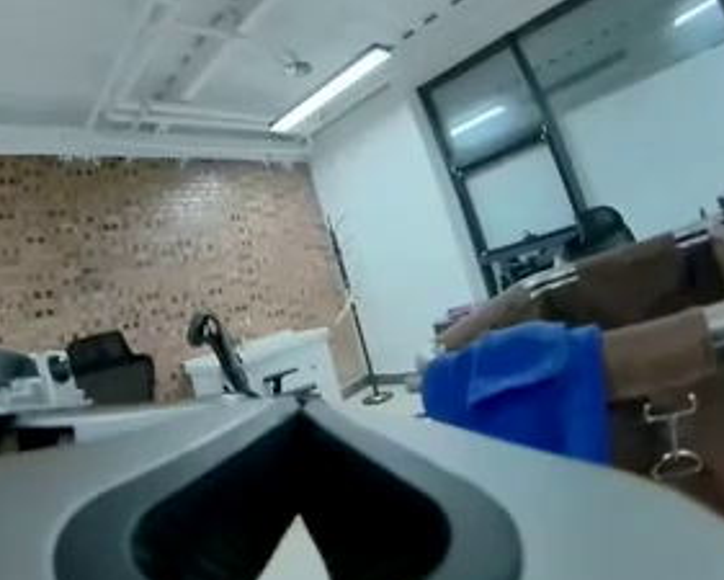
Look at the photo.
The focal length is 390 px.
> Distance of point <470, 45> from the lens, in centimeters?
288 cm
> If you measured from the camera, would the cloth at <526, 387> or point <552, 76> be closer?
the cloth at <526, 387>
